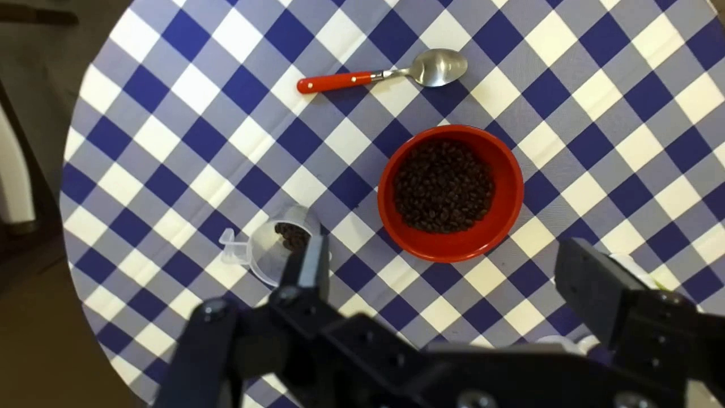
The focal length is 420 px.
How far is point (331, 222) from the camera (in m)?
0.54
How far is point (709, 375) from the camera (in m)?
0.12
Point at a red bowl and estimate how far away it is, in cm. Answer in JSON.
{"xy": [454, 247], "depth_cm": 51.2}
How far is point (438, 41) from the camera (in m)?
0.47
